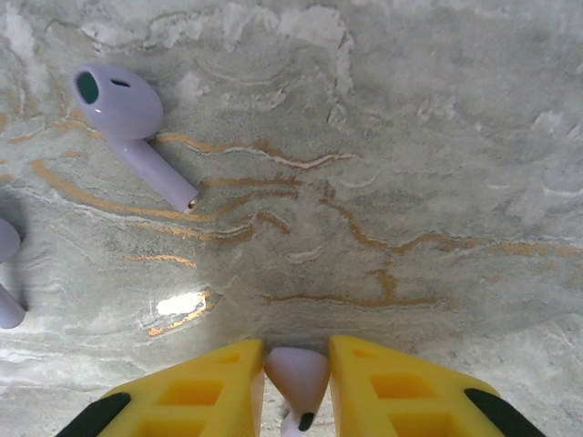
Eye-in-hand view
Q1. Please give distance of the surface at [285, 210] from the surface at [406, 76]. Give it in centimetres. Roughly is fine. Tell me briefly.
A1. Estimated: 4 cm.

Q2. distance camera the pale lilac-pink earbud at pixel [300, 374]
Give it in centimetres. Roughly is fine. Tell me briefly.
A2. About 9 cm.

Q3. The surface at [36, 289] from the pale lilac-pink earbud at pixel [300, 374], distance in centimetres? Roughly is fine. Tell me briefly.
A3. Just about 7 cm.

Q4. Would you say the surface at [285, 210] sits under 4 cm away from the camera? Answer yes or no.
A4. No.

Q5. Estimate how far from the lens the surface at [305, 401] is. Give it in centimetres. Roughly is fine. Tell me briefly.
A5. 9 cm, roughly.

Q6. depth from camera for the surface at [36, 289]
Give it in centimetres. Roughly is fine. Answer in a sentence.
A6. The camera is 9 cm from the surface at [36, 289].

